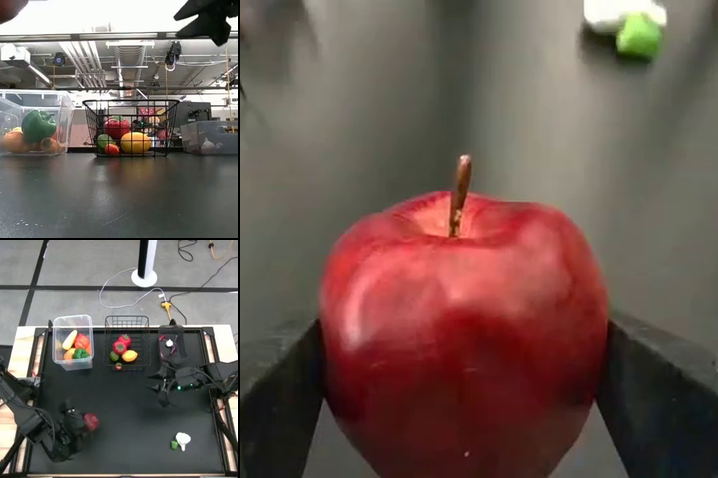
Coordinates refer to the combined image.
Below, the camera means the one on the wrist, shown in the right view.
Prompt: Is the red apple located at (463, 331) within a radius of 2 centimetres around the gripper fingertips? Answer yes or no.
Response: No.

